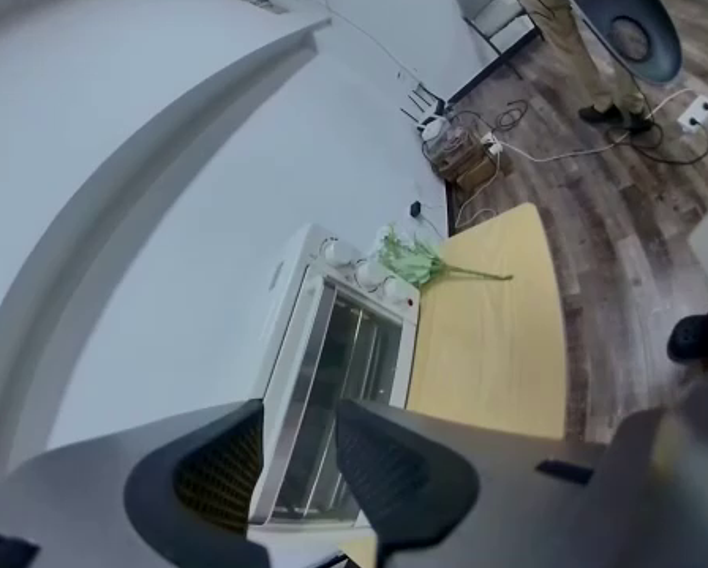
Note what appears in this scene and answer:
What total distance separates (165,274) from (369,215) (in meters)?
0.85

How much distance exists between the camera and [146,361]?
42.9cm

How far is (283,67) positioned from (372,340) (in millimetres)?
1586

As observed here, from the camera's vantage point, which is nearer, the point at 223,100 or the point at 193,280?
the point at 193,280

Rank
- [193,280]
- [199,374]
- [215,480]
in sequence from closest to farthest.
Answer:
[215,480] < [199,374] < [193,280]

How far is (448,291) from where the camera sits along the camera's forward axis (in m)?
0.44

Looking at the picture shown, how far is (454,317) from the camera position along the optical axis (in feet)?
1.34

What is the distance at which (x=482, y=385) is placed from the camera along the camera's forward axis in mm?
316

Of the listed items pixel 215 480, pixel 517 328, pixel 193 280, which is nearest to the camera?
pixel 215 480

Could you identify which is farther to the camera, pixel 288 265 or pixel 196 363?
pixel 196 363

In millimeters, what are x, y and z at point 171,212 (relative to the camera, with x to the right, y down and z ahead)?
(-530, -216, 556)

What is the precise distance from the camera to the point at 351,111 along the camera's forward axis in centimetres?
129.3

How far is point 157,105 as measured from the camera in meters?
0.44

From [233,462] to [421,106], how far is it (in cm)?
231.1

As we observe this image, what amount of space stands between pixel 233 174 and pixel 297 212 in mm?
271

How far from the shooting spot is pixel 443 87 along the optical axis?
6.739 ft

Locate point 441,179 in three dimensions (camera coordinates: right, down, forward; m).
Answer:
(0.677, -0.771, 1.720)

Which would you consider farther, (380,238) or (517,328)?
(380,238)

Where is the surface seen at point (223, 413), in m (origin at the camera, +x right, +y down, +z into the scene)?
(-0.045, 0.047, 0.070)

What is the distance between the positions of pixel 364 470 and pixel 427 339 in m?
0.37

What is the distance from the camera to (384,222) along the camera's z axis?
113.1cm

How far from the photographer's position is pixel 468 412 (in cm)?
31.2

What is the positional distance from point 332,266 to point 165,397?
20.92 inches
